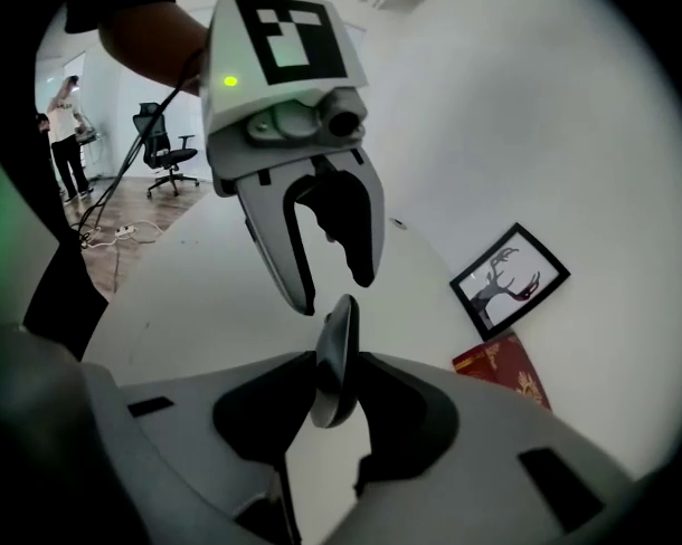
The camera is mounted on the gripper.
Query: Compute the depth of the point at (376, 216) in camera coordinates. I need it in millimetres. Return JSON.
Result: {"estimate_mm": 126}
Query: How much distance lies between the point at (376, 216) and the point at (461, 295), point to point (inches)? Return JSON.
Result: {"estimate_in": 12.7}
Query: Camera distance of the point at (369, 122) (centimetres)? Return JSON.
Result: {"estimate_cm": 111.9}
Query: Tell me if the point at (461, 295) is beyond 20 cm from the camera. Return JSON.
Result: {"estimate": true}
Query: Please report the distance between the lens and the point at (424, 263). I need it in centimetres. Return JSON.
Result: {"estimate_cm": 37.9}
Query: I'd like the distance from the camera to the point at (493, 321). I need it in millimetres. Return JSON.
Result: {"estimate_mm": 250}
